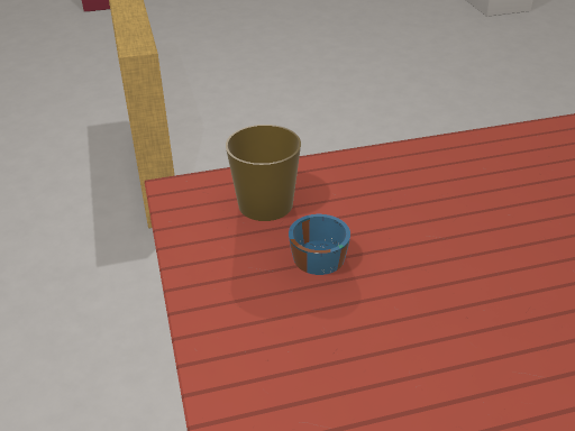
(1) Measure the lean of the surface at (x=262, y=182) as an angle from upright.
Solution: 7 deg
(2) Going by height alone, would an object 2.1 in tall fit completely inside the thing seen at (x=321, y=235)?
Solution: no
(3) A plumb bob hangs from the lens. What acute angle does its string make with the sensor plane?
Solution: 38 deg
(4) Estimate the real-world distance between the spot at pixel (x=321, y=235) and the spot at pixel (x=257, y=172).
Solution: 3.5 in
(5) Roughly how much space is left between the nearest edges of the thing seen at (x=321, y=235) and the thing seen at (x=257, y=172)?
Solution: 1.6 in
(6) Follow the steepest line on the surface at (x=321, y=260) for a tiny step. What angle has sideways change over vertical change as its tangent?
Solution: 7 deg
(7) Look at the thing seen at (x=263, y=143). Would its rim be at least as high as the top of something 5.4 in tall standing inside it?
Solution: no
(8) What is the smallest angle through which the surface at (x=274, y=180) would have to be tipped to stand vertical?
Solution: 7 deg
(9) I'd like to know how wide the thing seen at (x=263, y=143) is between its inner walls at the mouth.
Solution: 2.8 in
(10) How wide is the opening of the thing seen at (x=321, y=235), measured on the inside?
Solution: 2.0 in
